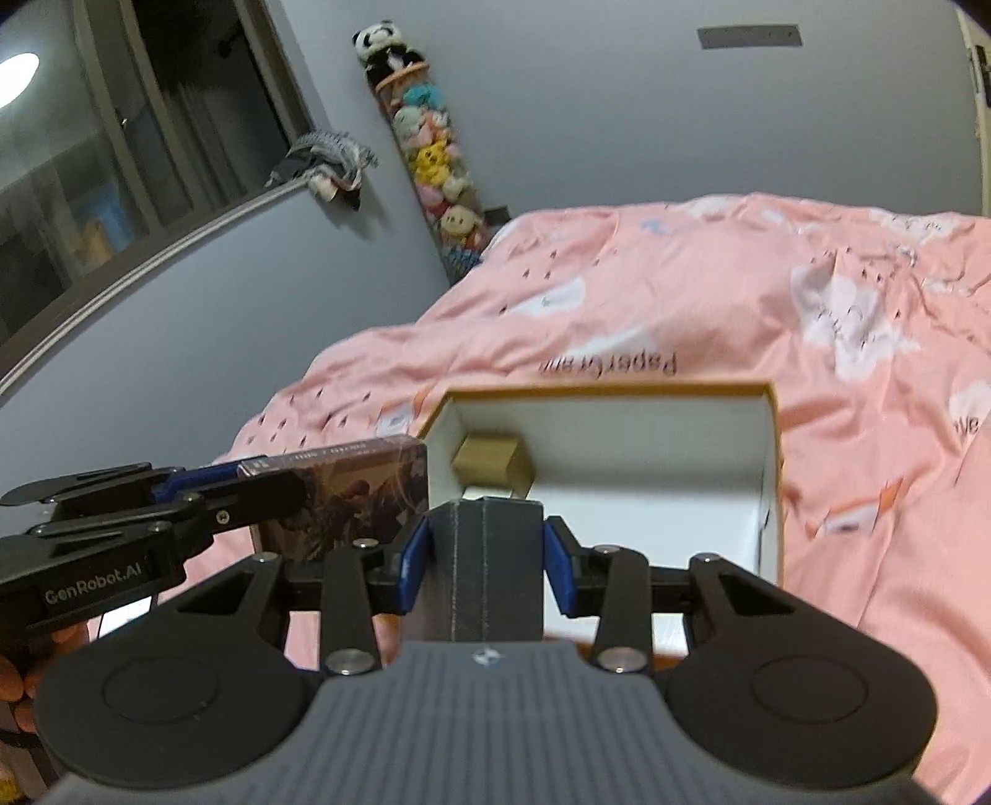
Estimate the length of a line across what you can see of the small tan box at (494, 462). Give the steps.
Real span ~ 8.3 cm
Endpoints: (453, 456), (535, 468)
Apparent span = sqrt((535 - 453)**2 + (468 - 456)**2) = 83 px
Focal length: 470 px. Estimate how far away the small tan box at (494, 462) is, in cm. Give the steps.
Distance = focal length * real span / apparent span = 470 * 8.3 / 83 = 47.0 cm
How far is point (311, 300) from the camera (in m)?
1.612
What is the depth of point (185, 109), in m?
1.364
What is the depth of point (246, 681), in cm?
4.6
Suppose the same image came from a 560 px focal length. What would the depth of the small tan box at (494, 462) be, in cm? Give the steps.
Distance = focal length * real span / apparent span = 560 * 8.3 / 83 = 56.0 cm
